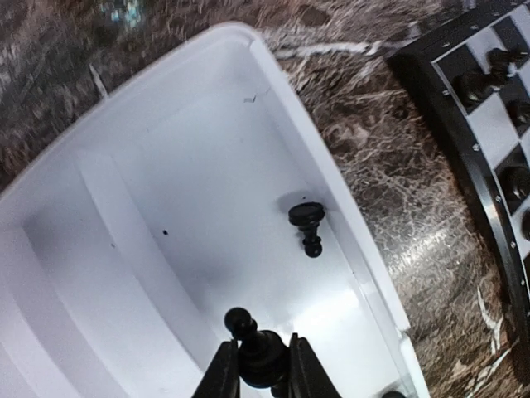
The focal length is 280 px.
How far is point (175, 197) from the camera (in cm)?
13.0
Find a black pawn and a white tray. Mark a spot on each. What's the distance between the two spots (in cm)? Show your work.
Black pawn: at (306, 215), depth ~ 11.6 cm
White tray: at (201, 152), depth ~ 12.8 cm
Gap across the image ~ 5.4 cm
Depth gap = 12.8 - 11.6 = 1.2 cm
Straight-line distance = sqrt(gap across the image**2 + depth gap**2) = sqrt(5.4**2 + 1.2**2) = 5.5 cm
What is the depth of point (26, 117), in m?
0.132
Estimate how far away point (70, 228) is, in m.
0.132
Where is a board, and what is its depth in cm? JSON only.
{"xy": [483, 136], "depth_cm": 11.2}
